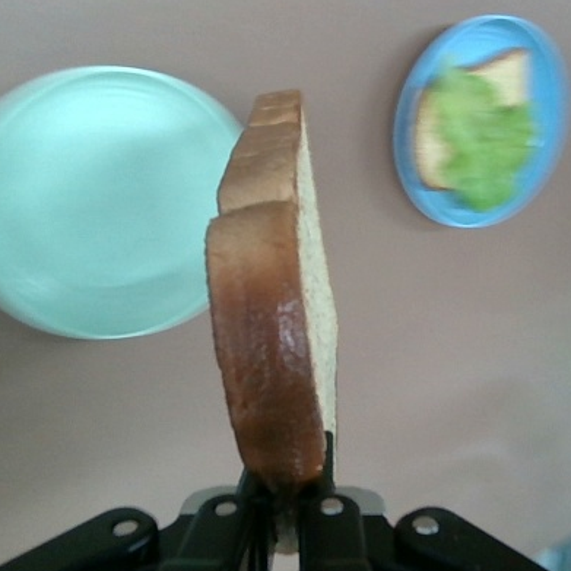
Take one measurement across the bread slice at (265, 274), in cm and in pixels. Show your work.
Actual size: about 9.3 cm
Edge pixels: (243, 133), (300, 486)
Apparent size = sqrt((300 - 243)^2 + (486 - 133)^2) = 358 px
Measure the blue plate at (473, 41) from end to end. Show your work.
Actual size: about 19.3 cm
Edge pixels: (472, 226), (487, 16)
Apparent size = sqrt((487 - 472)^2 + (226 - 16)^2) = 211 px
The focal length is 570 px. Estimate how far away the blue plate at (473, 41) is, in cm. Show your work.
Depth = focal length * actual size / apparent size = 570 * 19.3 / 211 = 52.1 cm
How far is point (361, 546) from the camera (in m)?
0.103
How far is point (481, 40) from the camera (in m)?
0.503
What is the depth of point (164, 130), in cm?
41.6
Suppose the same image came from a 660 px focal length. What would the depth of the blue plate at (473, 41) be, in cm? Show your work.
Depth = focal length * actual size / apparent size = 660 * 19.3 / 211 = 60.4 cm
